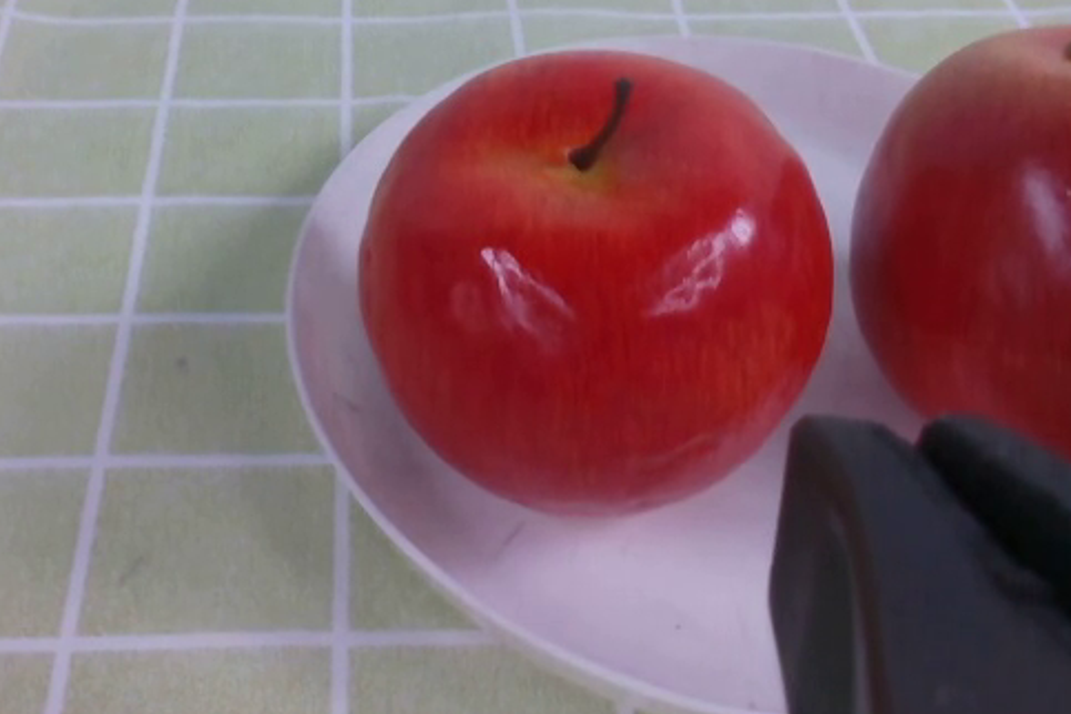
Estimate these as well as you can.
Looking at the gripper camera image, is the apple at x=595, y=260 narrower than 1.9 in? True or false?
false
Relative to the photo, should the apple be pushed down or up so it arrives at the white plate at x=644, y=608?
down
